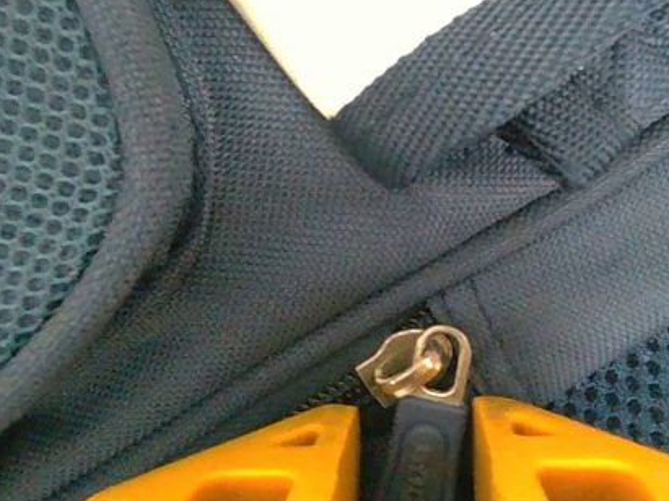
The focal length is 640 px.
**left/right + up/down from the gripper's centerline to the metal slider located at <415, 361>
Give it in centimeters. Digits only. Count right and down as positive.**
(+0.1, -1.5)

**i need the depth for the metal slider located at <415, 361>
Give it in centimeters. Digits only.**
8.5

